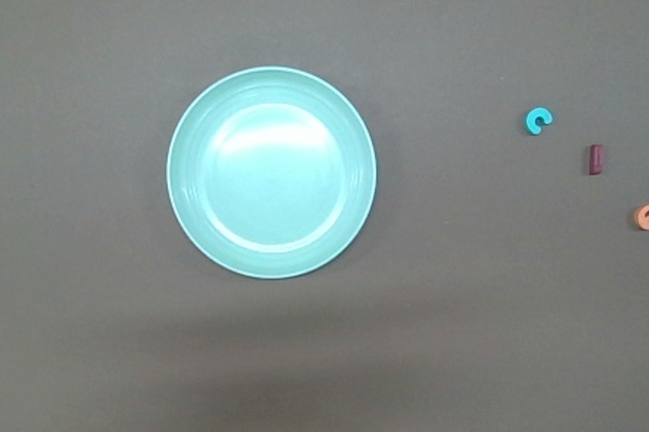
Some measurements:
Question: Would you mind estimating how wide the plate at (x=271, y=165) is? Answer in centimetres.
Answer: Looks like 19.6 cm.

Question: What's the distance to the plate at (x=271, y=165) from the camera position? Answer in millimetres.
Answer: That's 550 mm.

